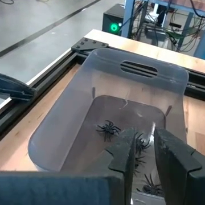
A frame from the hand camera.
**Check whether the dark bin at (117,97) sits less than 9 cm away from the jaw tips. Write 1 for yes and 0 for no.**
0

